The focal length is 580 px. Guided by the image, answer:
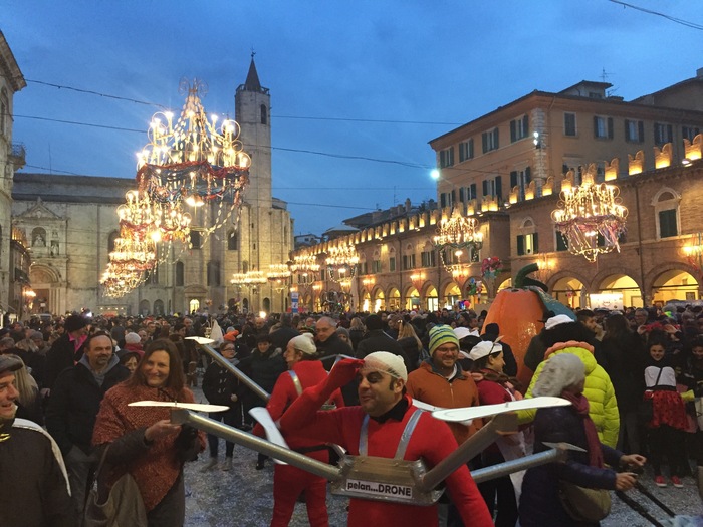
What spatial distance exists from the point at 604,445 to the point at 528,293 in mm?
5338

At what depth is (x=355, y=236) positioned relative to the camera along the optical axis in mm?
46812

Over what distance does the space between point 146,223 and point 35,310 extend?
3929 centimetres

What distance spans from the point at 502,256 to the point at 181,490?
30.5 meters

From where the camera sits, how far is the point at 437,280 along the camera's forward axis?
118 feet

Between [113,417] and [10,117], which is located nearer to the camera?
[113,417]

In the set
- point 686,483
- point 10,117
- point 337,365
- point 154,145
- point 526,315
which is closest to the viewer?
point 337,365

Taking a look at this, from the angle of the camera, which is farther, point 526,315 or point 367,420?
point 526,315

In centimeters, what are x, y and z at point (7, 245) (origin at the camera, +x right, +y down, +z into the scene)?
(-1706, -90, 2878)

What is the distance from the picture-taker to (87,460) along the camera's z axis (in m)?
4.25

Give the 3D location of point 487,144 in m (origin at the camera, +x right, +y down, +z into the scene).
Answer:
(8.22, -7.22, 35.03)

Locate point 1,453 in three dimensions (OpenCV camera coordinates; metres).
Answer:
(-1.54, 0.83, 2.54)

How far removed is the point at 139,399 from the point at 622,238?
997 inches

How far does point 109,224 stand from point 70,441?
5661 centimetres

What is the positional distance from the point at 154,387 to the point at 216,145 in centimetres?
1156

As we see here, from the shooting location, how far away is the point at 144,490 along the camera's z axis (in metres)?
3.14

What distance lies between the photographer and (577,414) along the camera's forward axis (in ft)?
9.89

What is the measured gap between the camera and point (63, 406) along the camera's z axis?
4.19 m

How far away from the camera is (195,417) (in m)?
1.97

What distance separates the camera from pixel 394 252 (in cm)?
4147

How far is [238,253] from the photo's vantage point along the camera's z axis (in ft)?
191

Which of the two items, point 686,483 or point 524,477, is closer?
point 524,477

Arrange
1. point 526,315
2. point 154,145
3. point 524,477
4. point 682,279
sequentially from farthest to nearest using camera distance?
point 682,279 > point 154,145 > point 526,315 > point 524,477
